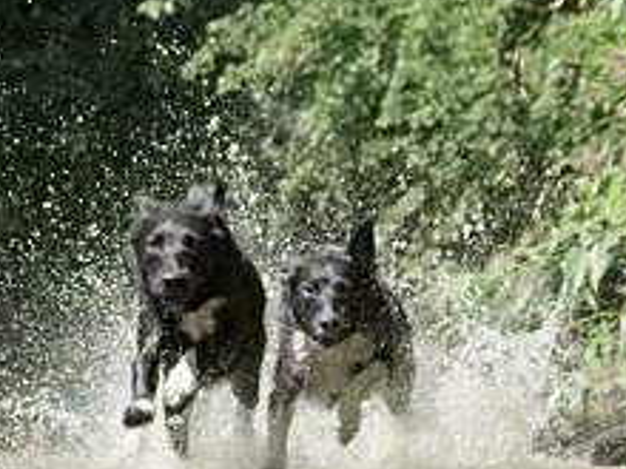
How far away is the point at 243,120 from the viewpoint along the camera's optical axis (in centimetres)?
5485

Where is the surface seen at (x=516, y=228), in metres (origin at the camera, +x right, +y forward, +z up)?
(1.37, 44.21, 0.04)

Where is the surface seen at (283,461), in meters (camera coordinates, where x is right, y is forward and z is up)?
(-0.11, 25.19, -0.87)

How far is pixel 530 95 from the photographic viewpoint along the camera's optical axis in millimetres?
41938

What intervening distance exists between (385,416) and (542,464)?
1.11m

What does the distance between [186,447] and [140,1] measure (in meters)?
34.0

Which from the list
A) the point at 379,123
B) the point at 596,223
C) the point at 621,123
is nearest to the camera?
the point at 596,223

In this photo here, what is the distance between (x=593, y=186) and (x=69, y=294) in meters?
29.4

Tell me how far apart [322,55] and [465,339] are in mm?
14041

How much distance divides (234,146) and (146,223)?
27439 mm

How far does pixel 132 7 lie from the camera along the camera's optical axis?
201 ft

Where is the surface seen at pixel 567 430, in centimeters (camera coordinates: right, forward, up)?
(111, 2862, -85)

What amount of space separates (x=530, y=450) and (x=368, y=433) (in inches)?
35.7

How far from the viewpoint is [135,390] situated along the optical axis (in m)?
27.0

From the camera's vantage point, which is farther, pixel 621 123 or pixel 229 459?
pixel 621 123

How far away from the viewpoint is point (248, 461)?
2645cm

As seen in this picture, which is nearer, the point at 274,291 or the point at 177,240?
the point at 177,240

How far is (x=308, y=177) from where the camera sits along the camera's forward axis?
47.1 metres

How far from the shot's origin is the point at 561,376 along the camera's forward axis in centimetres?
3056

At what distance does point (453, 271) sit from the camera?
42504 millimetres

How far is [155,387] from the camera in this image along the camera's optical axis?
26858mm

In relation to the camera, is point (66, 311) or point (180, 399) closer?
point (180, 399)

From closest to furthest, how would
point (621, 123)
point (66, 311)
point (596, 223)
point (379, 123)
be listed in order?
point (596, 223) → point (621, 123) → point (379, 123) → point (66, 311)
